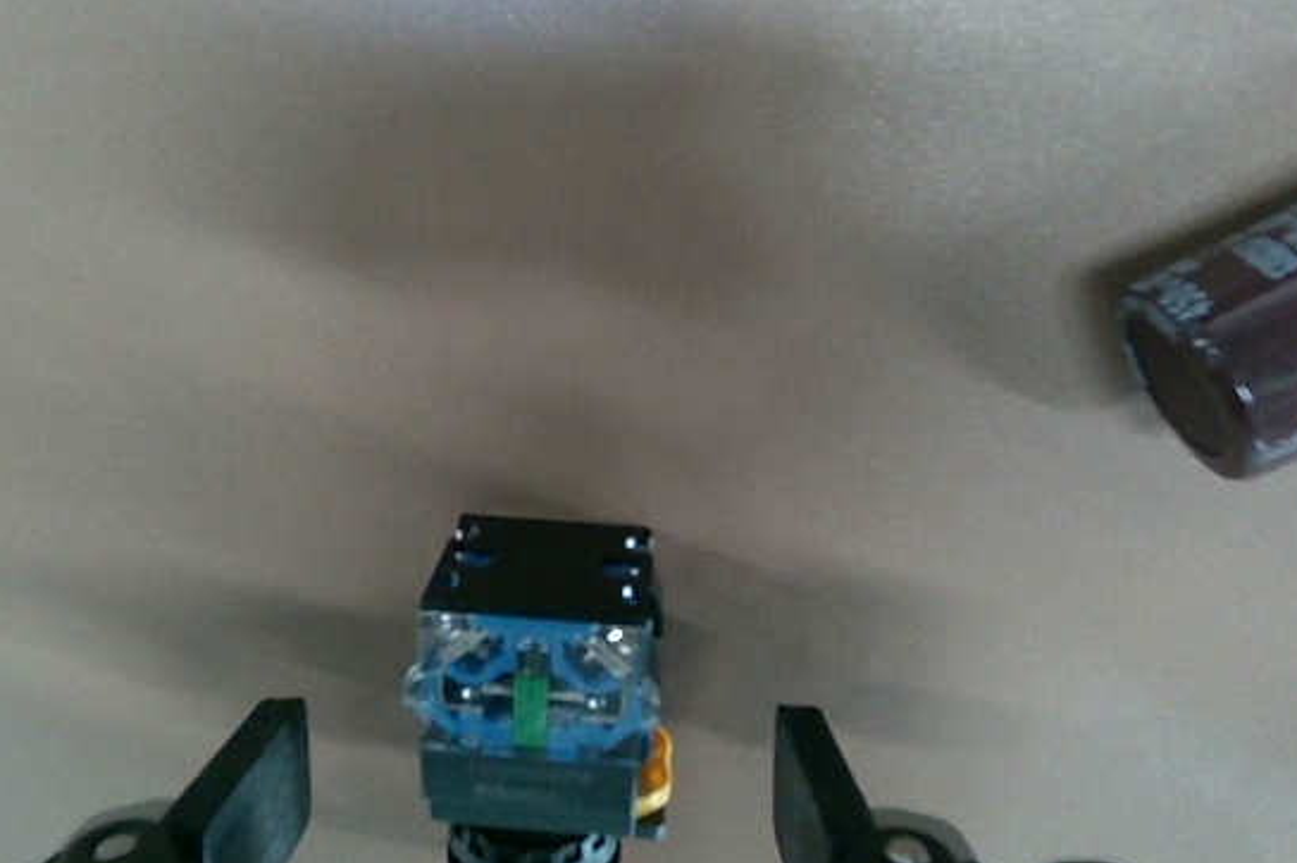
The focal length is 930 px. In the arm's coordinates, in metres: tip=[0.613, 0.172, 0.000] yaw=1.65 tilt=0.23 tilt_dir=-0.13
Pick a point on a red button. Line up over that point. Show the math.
Red button: pixel (535, 714)
Going straight down, the gripper lands at: (548, 735)
Gap right in the image: about 0.001 m
Gap up in the image: about 0.024 m
Image right, in the arm's axes = (cos(yaw), sin(yaw)) = (cos(1.65), sin(1.65)) = (-0.079, 0.997)
Image up, in the arm's axes = (-sin(yaw), cos(yaw)) = (-0.997, -0.079)
Move = gap right * image right + gap up * image up = 0.001 * (-0.079, 0.997) + 0.024 * (-0.997, -0.079) = (-0.024, -0.001) m
Target = tip + move = (0.613, 0.172) + (-0.024, -0.001) = (0.589, 0.171) m
Distance to move = sqrt((-0.024)^2 + (-0.001)^2) = 0.024 m
Lined up before moving (within 0.02 m)? 0.024 >= 0.02, so no
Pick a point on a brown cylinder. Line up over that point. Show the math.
Brown cylinder: pixel (1260, 351)
Going straight down, the gripper lands at: (548, 735)
Gap right in the image: about 0.093 m
Gap up in the image: about 0.079 m
Image right, in the arm's axes = (cos(yaw), sin(yaw)) = (cos(1.65), sin(1.65)) = (-0.079, 0.997)
Image up, in the arm's axes = (-sin(yaw), cos(yaw)) = (-0.997, -0.079)
Move = gap right * image right + gap up * image up = 0.093 * (-0.079, 0.997) + 0.079 * (-0.997, -0.079) = (-0.086, 0.086) m
Target = tip + move = (0.613, 0.172) + (-0.086, 0.086) = (0.527, 0.258) m
Distance to move = sqrt((-0.086)^2 + 0.086^2) = 0.122 m
Lined up before moving (within 0.02 m)? 0.122 >= 0.02, so no
